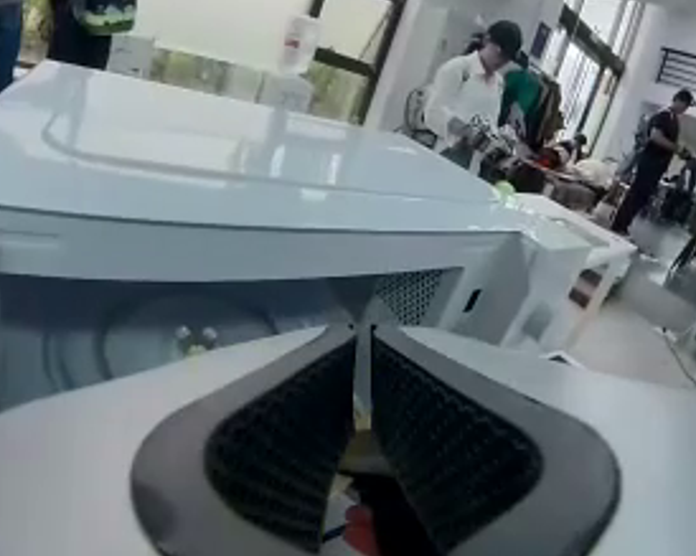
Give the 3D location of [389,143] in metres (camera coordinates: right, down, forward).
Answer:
(0.048, -0.151, 0.418)

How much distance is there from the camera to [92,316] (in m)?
0.330

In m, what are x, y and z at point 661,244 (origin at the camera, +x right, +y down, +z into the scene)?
(3.963, -0.140, 4.148)

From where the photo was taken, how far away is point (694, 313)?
2.900m

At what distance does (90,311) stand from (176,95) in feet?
0.698

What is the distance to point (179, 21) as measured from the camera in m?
2.437

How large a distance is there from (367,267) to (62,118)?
195 millimetres

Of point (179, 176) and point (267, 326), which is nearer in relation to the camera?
point (179, 176)

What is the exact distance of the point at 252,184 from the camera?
0.662 feet

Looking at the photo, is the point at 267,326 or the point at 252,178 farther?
the point at 267,326

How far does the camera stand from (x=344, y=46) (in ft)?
10.485

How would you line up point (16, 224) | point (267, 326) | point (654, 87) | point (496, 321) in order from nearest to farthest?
point (16, 224) → point (496, 321) → point (267, 326) → point (654, 87)

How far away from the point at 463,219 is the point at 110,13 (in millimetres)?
2282

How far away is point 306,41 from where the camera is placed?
239.5cm

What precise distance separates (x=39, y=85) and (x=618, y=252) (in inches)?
72.59

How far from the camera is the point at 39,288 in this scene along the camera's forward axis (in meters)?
0.280

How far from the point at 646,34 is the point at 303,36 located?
5918mm

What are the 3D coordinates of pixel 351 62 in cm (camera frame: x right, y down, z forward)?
(2.5, -208.0, 332.4)

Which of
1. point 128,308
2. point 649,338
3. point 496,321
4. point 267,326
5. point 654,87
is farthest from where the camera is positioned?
point 654,87

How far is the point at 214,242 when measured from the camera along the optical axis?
159mm

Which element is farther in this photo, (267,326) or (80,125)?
(267,326)

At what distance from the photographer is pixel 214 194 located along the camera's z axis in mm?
177

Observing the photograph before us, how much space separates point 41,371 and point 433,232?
0.300 meters
